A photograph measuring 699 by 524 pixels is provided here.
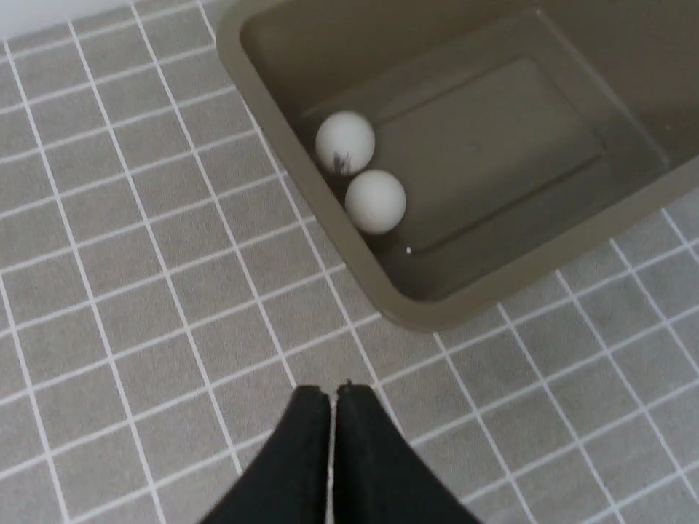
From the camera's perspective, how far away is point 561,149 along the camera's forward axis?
1.583 ft

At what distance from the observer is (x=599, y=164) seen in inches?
18.92

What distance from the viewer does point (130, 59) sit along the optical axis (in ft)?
1.569

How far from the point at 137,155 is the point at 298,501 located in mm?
408

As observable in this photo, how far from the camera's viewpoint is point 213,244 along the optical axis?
42.7 centimetres

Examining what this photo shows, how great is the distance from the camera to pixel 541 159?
18.79 inches

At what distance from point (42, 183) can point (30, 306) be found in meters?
0.087

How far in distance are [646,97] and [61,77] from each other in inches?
16.44

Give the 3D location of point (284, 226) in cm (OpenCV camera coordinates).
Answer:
(-4.4, -2.4, 43.8)

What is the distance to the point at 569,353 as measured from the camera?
42.2 centimetres

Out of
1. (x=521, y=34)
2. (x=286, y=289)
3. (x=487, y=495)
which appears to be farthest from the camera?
(x=521, y=34)

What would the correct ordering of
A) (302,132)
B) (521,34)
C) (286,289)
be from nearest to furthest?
(286,289), (302,132), (521,34)

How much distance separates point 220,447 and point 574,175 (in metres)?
0.304

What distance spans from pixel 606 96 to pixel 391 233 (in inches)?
8.08

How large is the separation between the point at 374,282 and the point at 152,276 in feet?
0.536

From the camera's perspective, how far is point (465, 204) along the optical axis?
0.456 metres

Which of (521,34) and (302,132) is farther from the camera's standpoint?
(521,34)

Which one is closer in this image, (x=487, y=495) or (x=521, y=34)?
(x=487, y=495)

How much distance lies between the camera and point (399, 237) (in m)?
0.441

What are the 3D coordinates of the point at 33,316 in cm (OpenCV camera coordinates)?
(-19.4, 3.4, 39.5)

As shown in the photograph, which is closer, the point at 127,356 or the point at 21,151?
the point at 127,356

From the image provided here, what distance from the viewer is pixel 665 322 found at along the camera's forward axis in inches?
17.22

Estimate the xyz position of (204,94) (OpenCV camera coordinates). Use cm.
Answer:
(-10.5, -12.1, 47.3)
